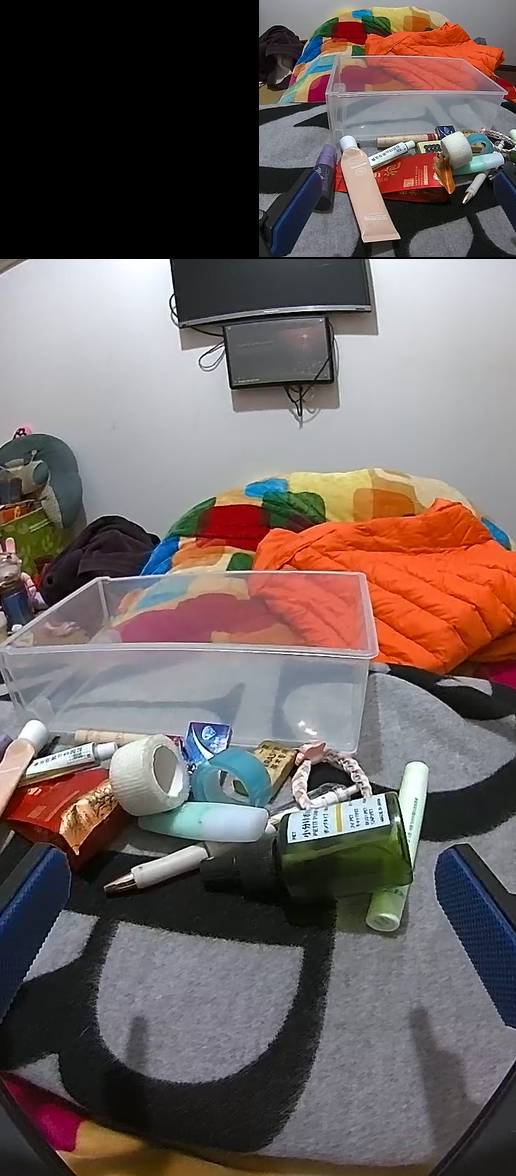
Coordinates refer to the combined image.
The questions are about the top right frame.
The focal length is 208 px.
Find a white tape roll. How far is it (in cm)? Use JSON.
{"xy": [457, 148], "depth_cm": 21.3}
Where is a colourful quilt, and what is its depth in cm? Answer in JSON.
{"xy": [354, 42], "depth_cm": 81.1}
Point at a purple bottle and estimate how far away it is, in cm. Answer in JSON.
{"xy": [327, 174], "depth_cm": 19.6}
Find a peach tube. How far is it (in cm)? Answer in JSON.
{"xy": [365, 188], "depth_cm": 18.9}
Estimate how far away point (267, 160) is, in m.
0.210
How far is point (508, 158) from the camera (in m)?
0.252
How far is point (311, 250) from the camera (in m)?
0.137
